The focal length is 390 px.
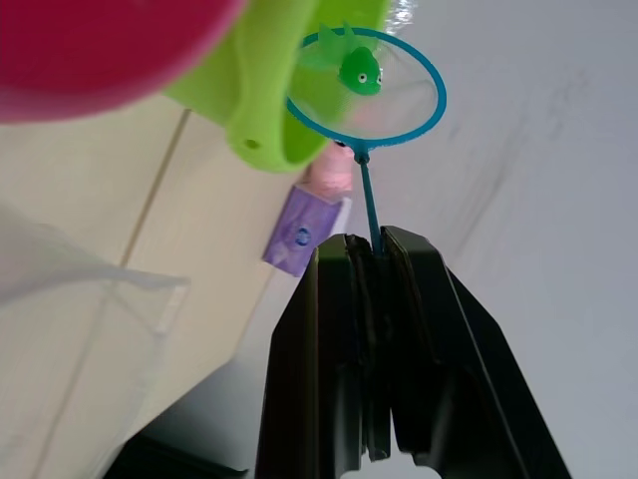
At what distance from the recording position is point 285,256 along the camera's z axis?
0.56 metres

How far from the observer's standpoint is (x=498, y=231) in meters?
0.60

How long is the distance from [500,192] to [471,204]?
0.153ft

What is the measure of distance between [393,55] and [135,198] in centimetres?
17.4

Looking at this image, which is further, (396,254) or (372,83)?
(372,83)

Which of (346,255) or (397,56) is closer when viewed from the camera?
(346,255)

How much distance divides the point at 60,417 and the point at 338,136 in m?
0.29

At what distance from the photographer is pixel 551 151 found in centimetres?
56.8

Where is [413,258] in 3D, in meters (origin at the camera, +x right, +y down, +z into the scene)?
(0.017, 0.004, 0.071)

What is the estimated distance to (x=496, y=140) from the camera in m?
0.58

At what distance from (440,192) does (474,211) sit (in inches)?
2.34

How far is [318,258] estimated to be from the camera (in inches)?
2.95

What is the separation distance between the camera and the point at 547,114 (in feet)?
1.84

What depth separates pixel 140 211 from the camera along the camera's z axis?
10.02 inches

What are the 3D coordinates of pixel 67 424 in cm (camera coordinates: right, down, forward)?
(-19.1, 14.4, 29.3)

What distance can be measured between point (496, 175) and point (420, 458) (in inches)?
23.36

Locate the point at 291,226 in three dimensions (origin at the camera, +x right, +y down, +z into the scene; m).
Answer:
(-0.038, -0.014, 0.544)

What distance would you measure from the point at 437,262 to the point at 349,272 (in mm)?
16

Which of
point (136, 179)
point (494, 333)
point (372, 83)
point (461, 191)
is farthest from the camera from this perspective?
point (461, 191)

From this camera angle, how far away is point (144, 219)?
0.26 meters

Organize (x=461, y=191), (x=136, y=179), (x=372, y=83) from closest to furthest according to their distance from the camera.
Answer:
(x=372, y=83) < (x=136, y=179) < (x=461, y=191)

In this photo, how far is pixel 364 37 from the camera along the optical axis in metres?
0.17

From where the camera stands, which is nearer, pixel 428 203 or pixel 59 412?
pixel 59 412
